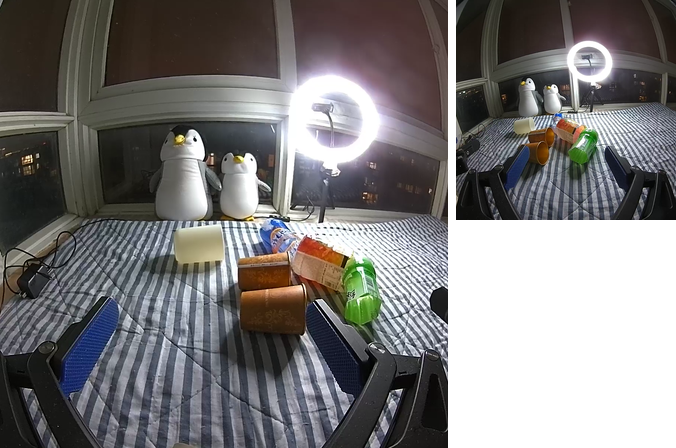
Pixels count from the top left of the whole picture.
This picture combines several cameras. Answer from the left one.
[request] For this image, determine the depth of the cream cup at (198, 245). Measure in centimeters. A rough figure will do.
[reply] 45 cm
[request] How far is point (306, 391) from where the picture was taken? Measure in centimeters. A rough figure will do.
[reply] 20 cm
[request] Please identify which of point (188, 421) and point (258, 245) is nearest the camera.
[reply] Point (188, 421)
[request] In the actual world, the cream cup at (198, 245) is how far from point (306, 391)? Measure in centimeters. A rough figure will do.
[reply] 33 cm
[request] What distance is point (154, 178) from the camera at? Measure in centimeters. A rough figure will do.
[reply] 69 cm
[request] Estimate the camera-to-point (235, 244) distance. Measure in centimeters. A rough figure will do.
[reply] 55 cm
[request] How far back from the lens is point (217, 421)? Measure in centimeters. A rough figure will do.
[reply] 17 cm
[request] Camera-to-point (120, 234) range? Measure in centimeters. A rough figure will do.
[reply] 58 cm
